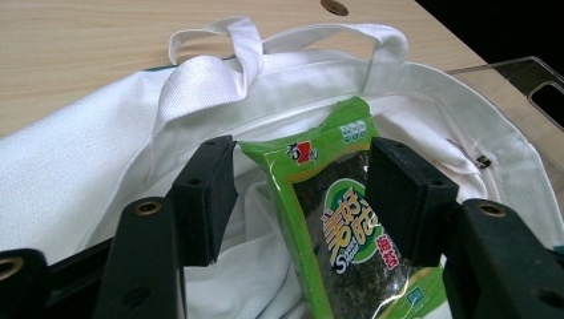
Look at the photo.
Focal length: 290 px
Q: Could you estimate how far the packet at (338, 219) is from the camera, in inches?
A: Roughly 6.6 in from the viewpoint.
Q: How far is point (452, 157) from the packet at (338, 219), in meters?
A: 0.111 m
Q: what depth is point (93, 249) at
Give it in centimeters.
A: I'd estimate 6.9 cm.
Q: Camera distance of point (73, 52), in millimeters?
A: I'd say 251 mm.
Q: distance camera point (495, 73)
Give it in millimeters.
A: Its depth is about 446 mm.
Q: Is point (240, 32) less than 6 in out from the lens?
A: nope
